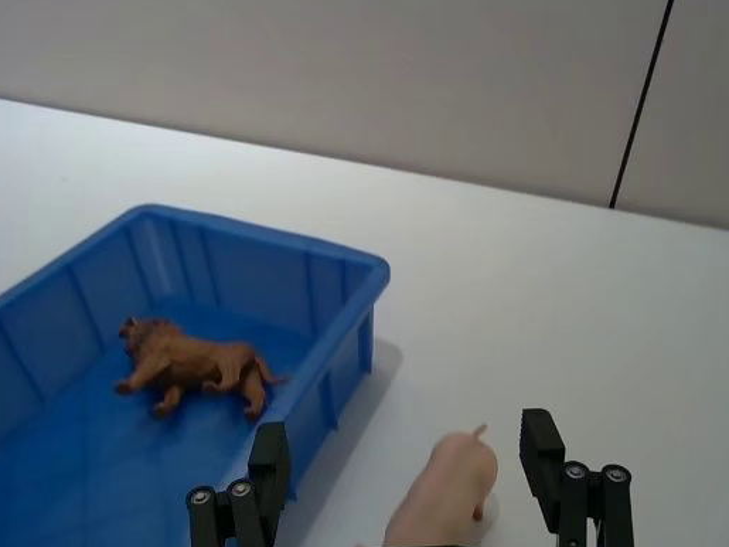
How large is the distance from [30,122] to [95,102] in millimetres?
74

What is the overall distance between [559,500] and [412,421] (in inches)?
6.87

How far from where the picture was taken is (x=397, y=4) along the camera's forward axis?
1.592ft

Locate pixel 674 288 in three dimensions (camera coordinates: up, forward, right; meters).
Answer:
(-0.011, 0.409, 0.234)

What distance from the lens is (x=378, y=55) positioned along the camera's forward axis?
51.7 centimetres

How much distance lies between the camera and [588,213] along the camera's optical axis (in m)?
0.495

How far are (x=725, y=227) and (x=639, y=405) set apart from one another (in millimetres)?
253

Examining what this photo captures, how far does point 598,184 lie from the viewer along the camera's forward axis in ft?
1.651

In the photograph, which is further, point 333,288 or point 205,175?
point 205,175

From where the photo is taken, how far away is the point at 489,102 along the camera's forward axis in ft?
1.644

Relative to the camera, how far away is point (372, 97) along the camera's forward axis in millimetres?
541

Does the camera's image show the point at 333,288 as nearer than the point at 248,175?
Yes

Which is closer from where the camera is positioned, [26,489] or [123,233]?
[26,489]

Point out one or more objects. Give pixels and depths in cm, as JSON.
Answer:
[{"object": "pig", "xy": [446, 493], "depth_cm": 22.4}]

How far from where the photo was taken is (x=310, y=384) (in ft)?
0.808

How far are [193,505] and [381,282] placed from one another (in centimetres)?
17.5

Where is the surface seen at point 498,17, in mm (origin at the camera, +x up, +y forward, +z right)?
(211, 460, 111)

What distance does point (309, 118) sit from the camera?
58.0 centimetres
